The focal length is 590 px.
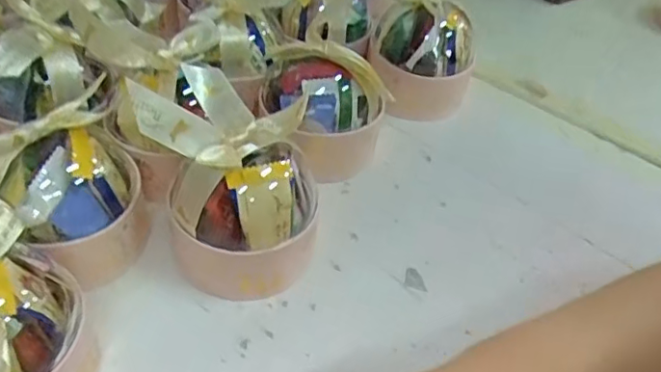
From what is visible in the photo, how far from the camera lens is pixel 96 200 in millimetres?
310

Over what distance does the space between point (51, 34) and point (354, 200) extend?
0.213 meters

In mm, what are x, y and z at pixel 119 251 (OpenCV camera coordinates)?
(-115, 36, 321)

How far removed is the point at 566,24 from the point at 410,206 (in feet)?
1.102

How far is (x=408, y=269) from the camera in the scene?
1.157ft

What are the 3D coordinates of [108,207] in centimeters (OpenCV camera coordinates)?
(-12.0, 1.2, 31.7)

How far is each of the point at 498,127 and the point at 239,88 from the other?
204 millimetres

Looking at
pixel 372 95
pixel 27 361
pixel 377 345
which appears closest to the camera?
pixel 27 361

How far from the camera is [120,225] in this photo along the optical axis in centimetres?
31.1

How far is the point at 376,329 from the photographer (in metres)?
0.321

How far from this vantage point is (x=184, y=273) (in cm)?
32.6

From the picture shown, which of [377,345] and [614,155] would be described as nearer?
[377,345]

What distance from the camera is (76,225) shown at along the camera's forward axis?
29.7 cm

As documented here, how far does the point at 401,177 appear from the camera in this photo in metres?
0.407

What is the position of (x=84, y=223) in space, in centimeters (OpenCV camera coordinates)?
(-12.6, 1.9, 30.1)

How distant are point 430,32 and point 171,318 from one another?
26.9cm

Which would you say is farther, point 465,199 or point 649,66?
point 649,66

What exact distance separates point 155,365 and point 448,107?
0.281m

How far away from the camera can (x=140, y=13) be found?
0.423 m

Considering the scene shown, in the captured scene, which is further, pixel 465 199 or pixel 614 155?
pixel 614 155

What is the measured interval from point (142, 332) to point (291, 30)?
25.7 cm

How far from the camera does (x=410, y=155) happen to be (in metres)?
0.425

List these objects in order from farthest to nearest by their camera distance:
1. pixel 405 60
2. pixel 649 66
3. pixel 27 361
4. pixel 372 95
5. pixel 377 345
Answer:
pixel 649 66
pixel 405 60
pixel 372 95
pixel 377 345
pixel 27 361
